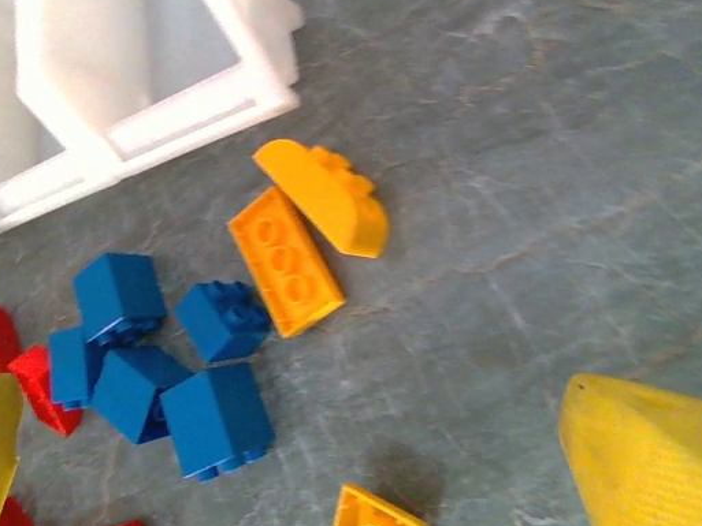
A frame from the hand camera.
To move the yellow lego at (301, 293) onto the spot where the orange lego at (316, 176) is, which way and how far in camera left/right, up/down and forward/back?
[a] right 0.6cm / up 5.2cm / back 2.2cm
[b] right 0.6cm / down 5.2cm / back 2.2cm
[a]
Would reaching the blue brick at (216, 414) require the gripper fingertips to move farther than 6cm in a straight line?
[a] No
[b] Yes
[b]
